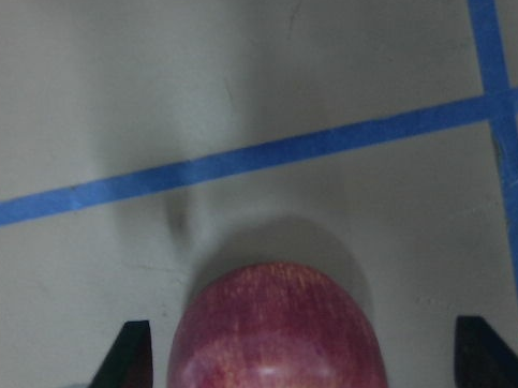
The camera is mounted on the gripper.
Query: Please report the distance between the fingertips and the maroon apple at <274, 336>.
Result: about 0.018 m
